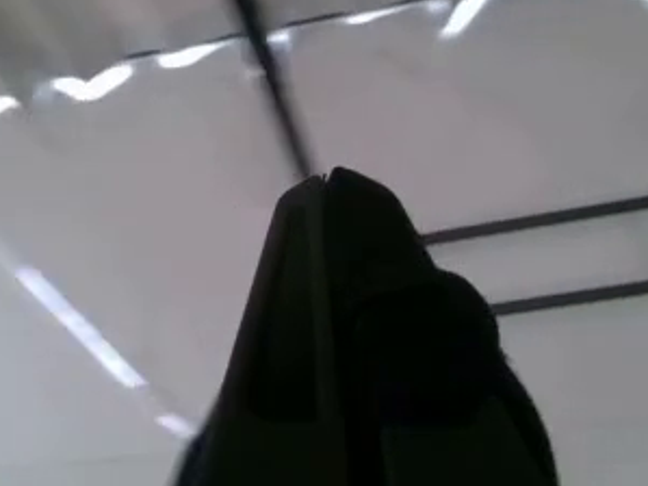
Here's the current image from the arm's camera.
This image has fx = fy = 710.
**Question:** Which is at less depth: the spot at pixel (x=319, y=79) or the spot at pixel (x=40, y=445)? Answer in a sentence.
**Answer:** Of the spot at pixel (x=319, y=79) and the spot at pixel (x=40, y=445), the camera is closer to the spot at pixel (x=40, y=445).

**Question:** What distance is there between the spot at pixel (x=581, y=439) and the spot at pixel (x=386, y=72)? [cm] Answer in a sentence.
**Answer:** The spot at pixel (x=386, y=72) lies at a distance from the spot at pixel (x=581, y=439) of about 77 centimetres.

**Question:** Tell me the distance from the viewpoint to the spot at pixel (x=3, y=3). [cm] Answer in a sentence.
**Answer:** The spot at pixel (x=3, y=3) is at a depth of 138 centimetres.

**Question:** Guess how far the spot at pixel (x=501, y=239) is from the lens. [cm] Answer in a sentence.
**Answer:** Along the camera's viewing axis, the spot at pixel (x=501, y=239) is 114 centimetres out.

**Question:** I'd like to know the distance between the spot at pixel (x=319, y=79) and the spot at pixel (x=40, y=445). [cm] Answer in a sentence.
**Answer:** The actual distance between the spot at pixel (x=319, y=79) and the spot at pixel (x=40, y=445) is close to 85 centimetres.

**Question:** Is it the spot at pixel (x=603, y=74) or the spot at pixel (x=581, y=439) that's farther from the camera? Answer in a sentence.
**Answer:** Comparing the spot at pixel (x=581, y=439) and the spot at pixel (x=603, y=74), the more distant object is the spot at pixel (x=603, y=74).

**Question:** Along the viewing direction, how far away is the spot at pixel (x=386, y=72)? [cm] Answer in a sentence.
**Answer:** The camera sees the spot at pixel (x=386, y=72) at a depth of 139 centimetres.

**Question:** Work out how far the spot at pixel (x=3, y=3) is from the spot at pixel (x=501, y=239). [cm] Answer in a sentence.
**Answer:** The distance of the spot at pixel (x=3, y=3) from the spot at pixel (x=501, y=239) is about 109 centimetres.

